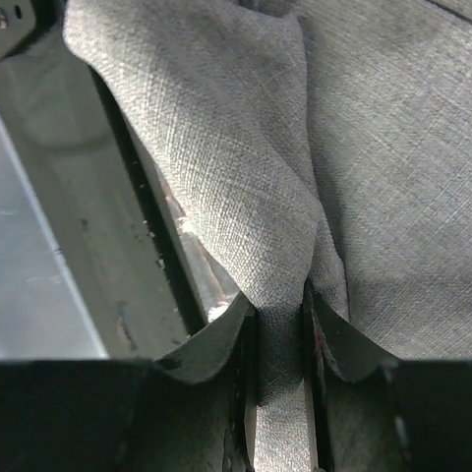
forward reach from the fingertips to the cloth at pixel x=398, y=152	1.5 centimetres
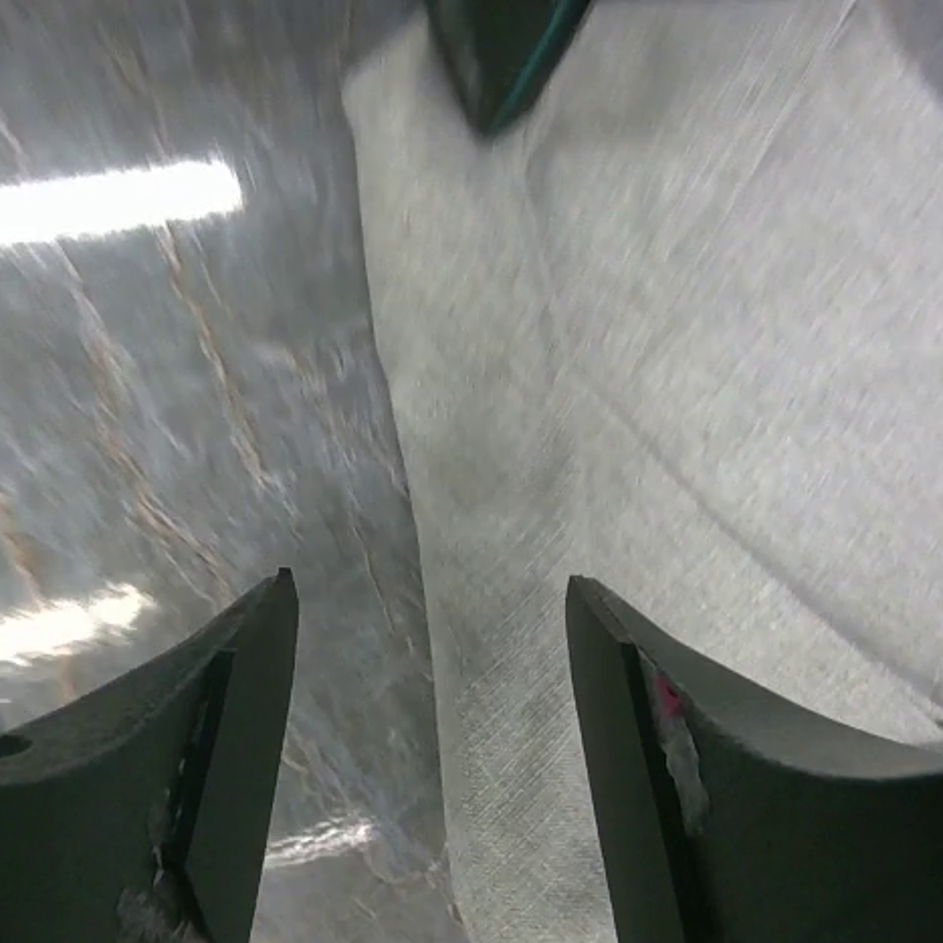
forward reach from the fingertips to the beige-grey cloth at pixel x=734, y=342	10.6 centimetres
